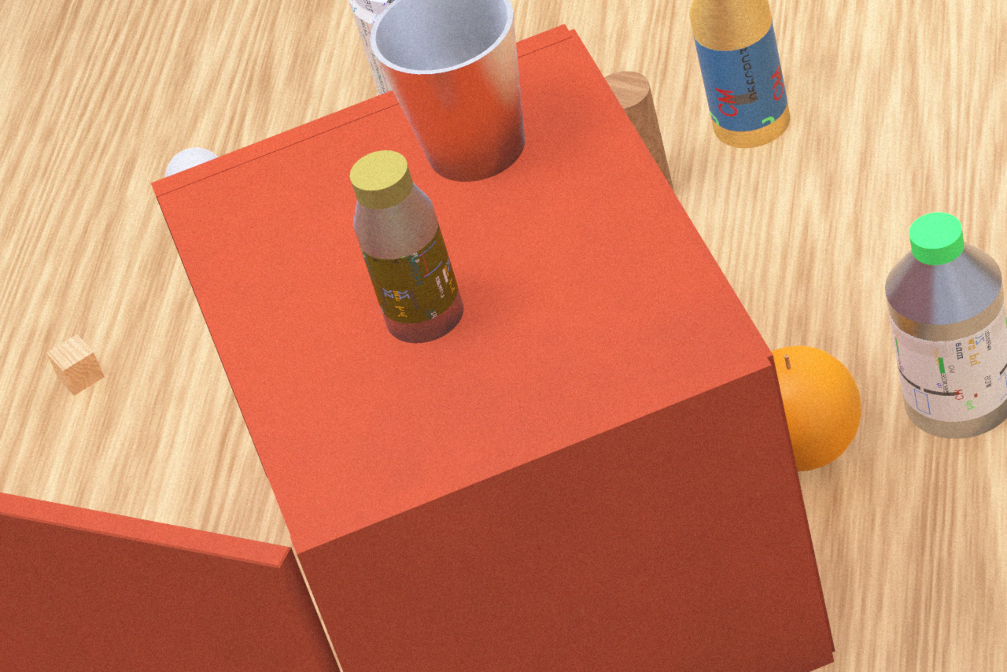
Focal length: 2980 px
which one closer to camera, the bottle @ x=403, y=250 or the cube @ x=75, y=364?
[A] the bottle [B] the cube
A
Please tell me the depth of the cup @ x=460, y=98 as seen from the camera.
[A] 1.60 meters [B] 0.85 meters [C] 5.71 meters [D] 3.02 meters
A
How much distance separates the camera from the point at x=314, y=529?
[A] 3.02 meters [B] 6.14 meters [C] 0.73 meters [D] 1.49 meters
D
depth of the point at x=687, y=409
[A] 1.50 meters [B] 2.85 meters [C] 0.79 meters [D] 0.42 meters
A
For the point at x=775, y=101 and the point at x=612, y=479, whose distance to the camera is larger?
[A] the point at x=775, y=101 [B] the point at x=612, y=479
A
Camera-to-point at x=304, y=582 range?
[A] 0.30 meters [B] 1.50 meters [C] 0.51 meters [D] 0.87 meters
B
Report the depth value at the point at x=532, y=212.
[A] 1.62 meters [B] 0.92 meters [C] 5.04 meters [D] 2.86 meters
A
What is the depth value of the point at x=410, y=131?
[A] 1.69 meters [B] 3.55 meters
A
